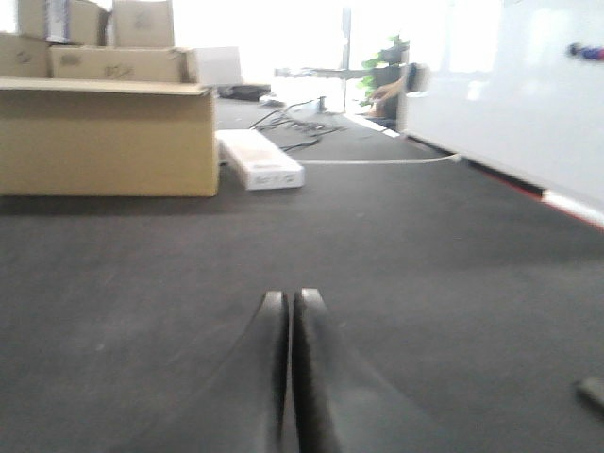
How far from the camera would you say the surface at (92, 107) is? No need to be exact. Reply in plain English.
I'd estimate 0.94 m.
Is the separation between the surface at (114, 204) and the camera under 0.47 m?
No.
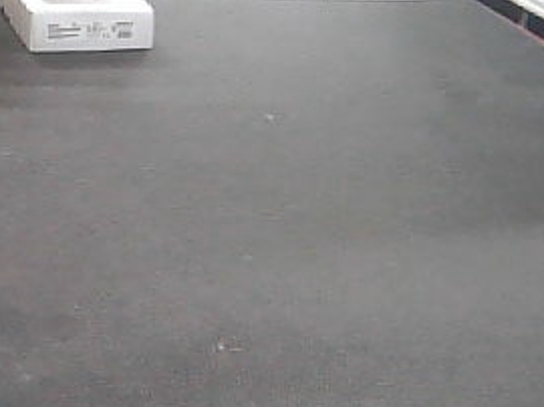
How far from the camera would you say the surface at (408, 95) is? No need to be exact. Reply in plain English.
I'd estimate 1.10 m.
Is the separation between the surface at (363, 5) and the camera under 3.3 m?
Yes.
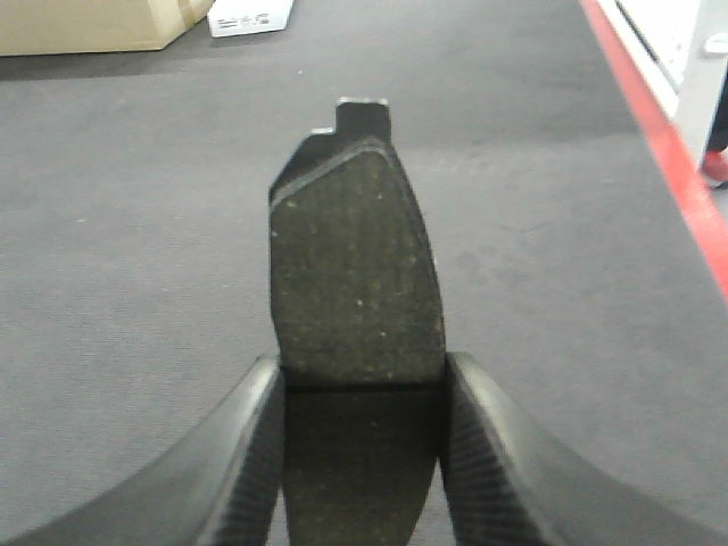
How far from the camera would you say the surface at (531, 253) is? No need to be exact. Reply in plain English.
I'd estimate 0.49 m.
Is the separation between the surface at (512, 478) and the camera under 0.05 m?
No.
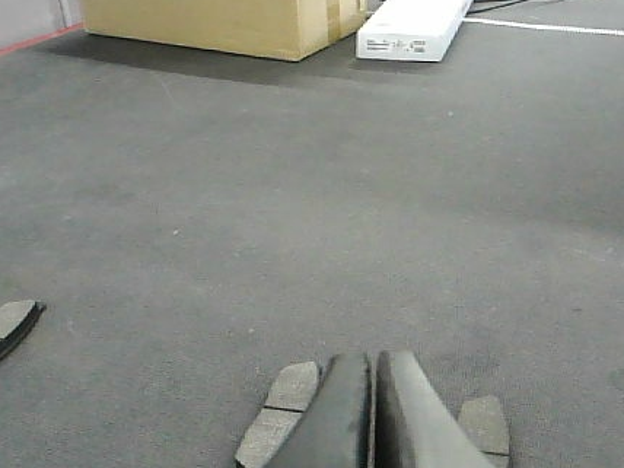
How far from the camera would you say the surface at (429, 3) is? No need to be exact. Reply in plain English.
I'd estimate 1.27 m.
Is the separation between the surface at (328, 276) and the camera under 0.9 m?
Yes.
